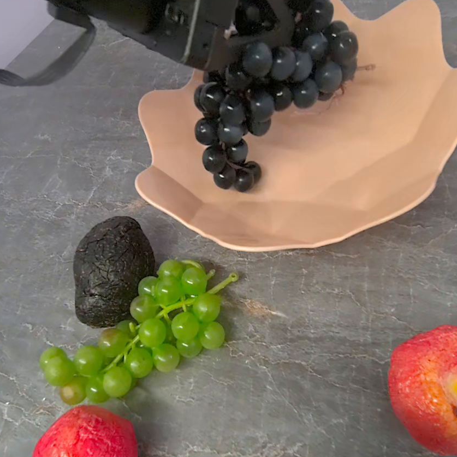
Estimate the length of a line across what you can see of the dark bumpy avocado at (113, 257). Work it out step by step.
Real size ≈ 7.4 cm
Edges: (111, 217), (117, 322)
Size in the image = √((117 - 111)² + (322 - 217)²) = 105 px
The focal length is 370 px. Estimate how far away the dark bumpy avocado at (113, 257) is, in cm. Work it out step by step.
Distance from the camera = focal length × real size / size in the image = 370 × 7.4 / 105 = 26.1 cm
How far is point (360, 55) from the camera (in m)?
0.315
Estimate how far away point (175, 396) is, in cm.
25.8
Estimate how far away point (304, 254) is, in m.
0.283
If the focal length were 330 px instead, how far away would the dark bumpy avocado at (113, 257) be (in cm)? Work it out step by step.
Distance from the camera = focal length × real size / size in the image = 330 × 7.4 / 105 = 23.3 cm
